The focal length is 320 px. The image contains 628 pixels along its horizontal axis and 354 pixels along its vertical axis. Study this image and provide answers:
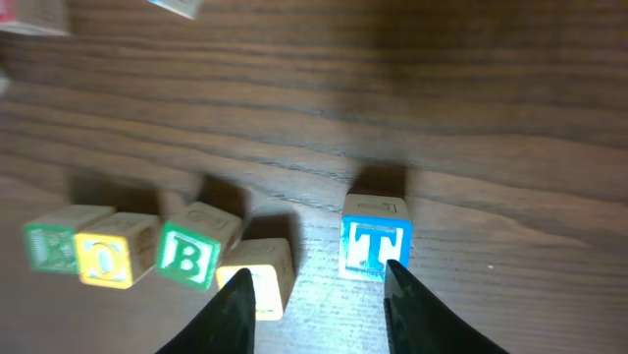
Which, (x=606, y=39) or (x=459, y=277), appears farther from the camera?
(x=459, y=277)

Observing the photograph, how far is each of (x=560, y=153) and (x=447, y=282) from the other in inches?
3.24

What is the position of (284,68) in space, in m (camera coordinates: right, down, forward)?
(-0.013, -0.052, 0.156)

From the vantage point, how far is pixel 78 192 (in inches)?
7.63

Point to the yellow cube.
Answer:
[257,277]

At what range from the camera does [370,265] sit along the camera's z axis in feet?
0.460

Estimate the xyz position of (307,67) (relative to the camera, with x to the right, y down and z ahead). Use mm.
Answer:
(-2, -52, 154)

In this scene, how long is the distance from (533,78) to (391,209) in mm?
85

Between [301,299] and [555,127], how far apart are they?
0.156 metres

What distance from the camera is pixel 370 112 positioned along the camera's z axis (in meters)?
0.154

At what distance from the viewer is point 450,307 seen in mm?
172

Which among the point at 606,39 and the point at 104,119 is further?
the point at 104,119

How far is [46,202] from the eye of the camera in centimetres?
20.0

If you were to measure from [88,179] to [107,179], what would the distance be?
0.043ft

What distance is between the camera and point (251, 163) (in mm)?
170

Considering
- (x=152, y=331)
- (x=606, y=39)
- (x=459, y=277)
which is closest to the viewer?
(x=606, y=39)

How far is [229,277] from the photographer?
0.153 m

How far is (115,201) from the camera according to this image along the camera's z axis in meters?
0.191
